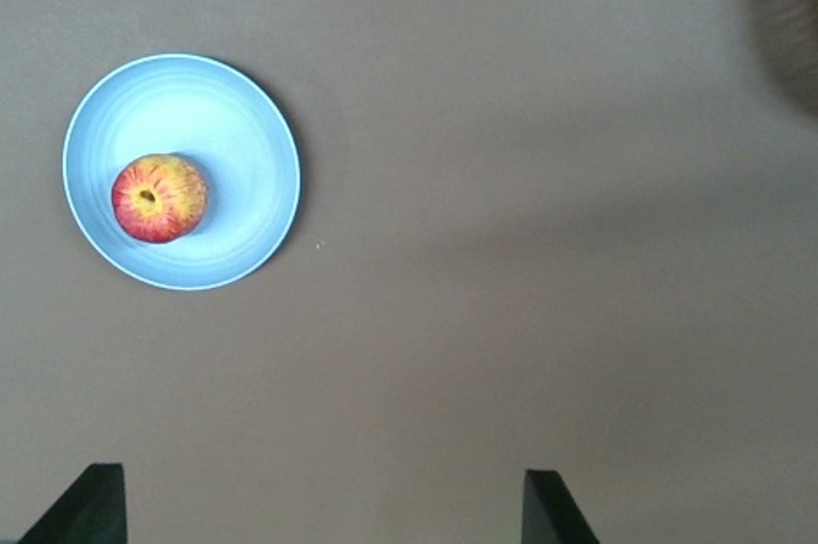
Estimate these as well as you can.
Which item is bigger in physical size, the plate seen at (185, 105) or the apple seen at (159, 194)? the plate
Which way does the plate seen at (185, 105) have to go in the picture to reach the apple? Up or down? down
